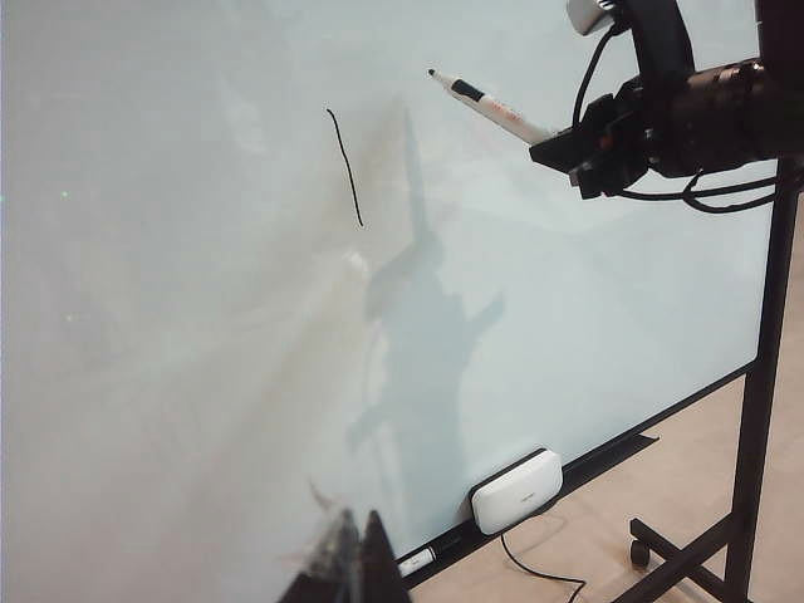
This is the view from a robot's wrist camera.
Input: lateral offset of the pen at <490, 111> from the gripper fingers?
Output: right: 2.6 inches
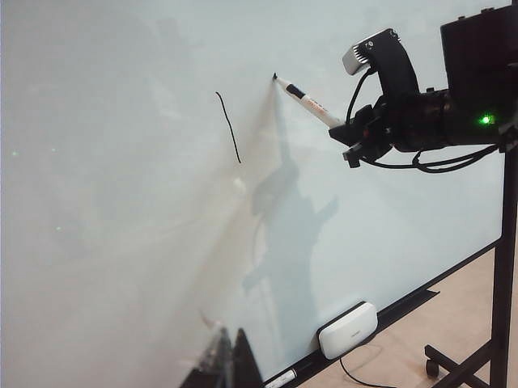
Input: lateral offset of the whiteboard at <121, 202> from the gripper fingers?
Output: left: 6.9 inches
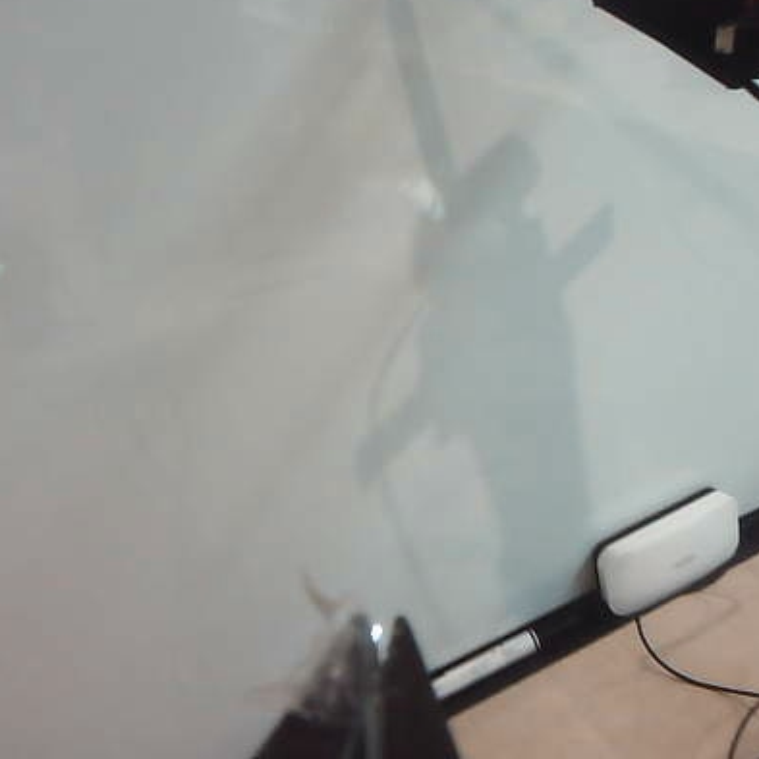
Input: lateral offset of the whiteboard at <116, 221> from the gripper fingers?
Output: left: 6.8 inches
